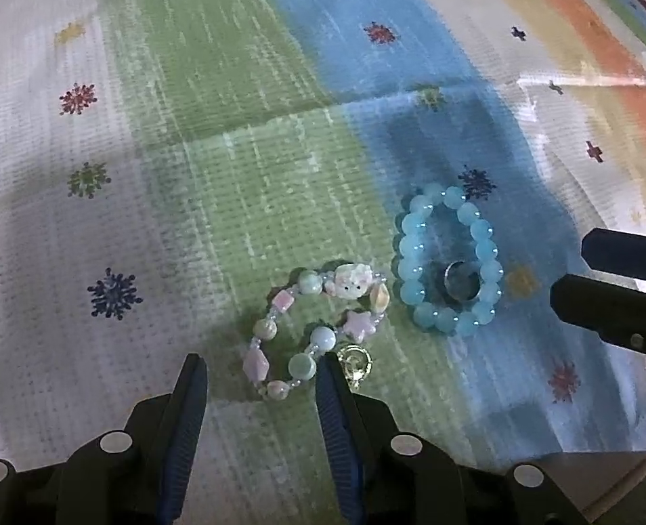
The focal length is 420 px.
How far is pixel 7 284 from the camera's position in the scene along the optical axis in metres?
0.15

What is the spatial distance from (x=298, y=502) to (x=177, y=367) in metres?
0.07

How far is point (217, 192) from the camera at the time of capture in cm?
18.3

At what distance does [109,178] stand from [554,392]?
24.5cm

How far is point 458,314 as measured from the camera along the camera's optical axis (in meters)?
0.19

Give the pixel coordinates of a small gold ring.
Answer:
(355,362)

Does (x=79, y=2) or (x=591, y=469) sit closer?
(x=591, y=469)

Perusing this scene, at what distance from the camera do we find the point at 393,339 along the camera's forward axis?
0.593 feet

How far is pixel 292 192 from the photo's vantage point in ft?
0.63

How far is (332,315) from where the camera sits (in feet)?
0.58

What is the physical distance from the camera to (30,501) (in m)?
0.05

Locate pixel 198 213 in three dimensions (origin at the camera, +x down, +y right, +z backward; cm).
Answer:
(-2.2, -5.5, -17.8)

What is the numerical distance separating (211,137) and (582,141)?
0.26 meters

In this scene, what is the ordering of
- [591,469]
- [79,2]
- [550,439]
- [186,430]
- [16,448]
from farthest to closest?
[79,2] > [550,439] > [591,469] > [16,448] > [186,430]

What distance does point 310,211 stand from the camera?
19.0 cm

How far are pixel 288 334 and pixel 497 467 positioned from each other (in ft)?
0.39

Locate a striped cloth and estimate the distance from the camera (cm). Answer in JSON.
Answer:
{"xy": [185, 89], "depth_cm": 19.8}

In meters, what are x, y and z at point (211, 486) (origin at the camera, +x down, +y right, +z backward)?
(0.088, -0.041, -0.142)

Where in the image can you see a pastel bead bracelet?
(316,329)

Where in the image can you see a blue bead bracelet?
[445,259]

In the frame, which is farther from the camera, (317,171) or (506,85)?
(506,85)
